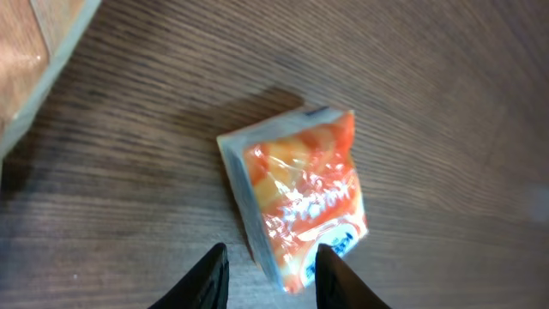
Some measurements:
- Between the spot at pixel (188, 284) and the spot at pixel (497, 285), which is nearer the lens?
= spot at pixel (188, 284)
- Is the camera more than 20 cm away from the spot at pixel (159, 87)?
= No
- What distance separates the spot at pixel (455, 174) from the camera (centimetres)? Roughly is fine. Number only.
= 23
